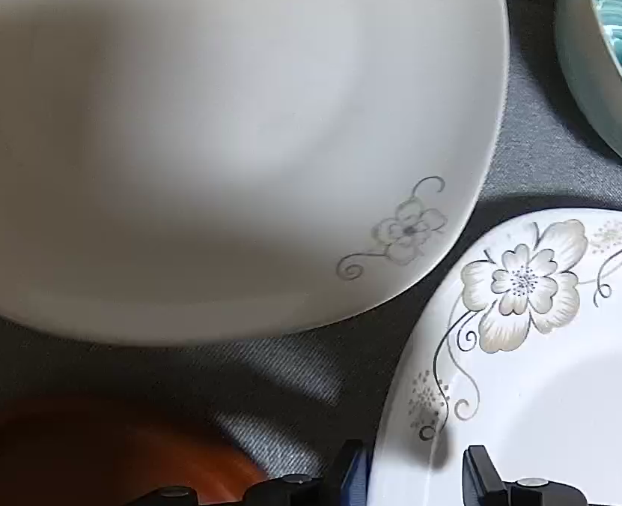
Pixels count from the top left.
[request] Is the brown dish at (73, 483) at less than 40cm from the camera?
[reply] Yes
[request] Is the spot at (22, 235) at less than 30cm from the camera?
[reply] Yes
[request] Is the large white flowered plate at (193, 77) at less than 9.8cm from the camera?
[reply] No
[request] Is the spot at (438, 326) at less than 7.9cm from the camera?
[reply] No
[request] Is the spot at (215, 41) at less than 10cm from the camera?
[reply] No
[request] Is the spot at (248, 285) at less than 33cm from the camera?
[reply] Yes
